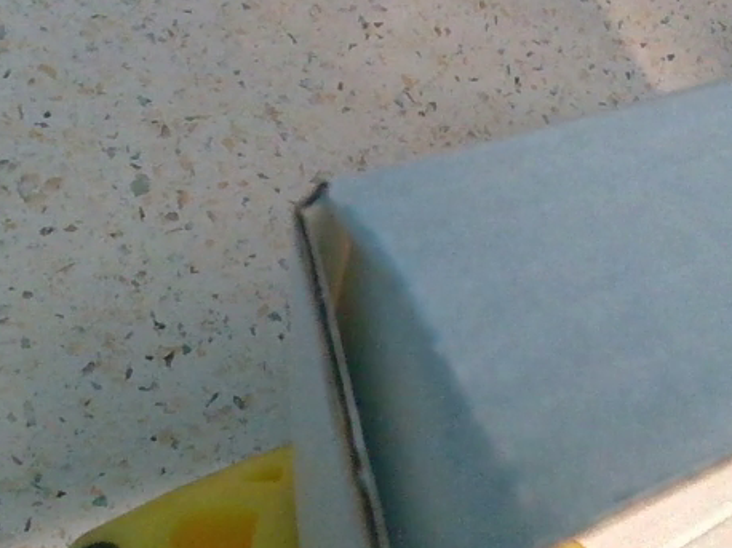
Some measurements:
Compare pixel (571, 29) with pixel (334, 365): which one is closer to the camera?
pixel (334, 365)
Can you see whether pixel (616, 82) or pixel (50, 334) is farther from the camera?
pixel (616, 82)
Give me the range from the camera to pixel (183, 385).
13.6 centimeters
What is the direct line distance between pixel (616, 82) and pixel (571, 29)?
2.2 centimeters
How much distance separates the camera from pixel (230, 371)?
14.1 centimeters
